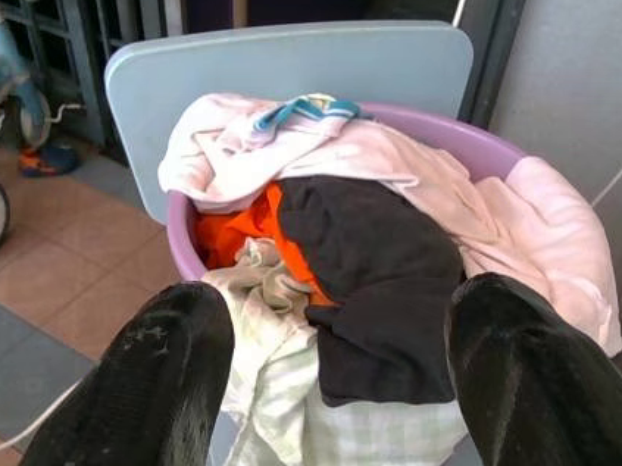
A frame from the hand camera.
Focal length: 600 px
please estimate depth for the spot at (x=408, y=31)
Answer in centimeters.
63.8 cm.
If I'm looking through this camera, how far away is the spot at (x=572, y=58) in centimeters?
99.0 cm.
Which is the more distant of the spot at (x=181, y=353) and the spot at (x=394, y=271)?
The spot at (x=394, y=271).
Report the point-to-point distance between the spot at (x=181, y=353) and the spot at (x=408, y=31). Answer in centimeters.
61.8 cm.
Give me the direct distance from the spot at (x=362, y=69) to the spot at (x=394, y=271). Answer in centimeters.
30.7 cm.
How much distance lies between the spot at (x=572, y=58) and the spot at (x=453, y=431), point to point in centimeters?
80.3 cm.
